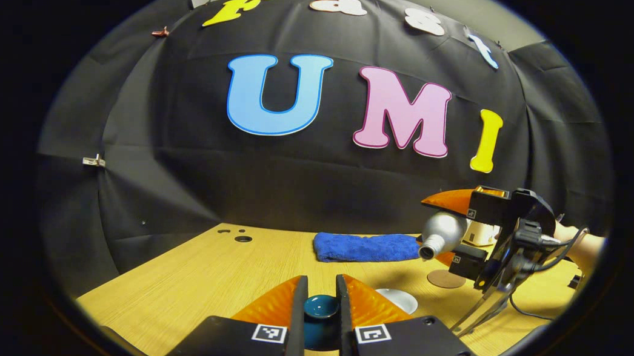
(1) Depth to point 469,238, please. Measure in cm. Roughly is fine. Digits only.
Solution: 52
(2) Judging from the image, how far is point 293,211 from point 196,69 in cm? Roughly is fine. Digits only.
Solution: 68
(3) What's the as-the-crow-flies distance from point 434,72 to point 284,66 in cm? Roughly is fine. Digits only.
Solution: 56
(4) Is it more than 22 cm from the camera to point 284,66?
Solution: Yes
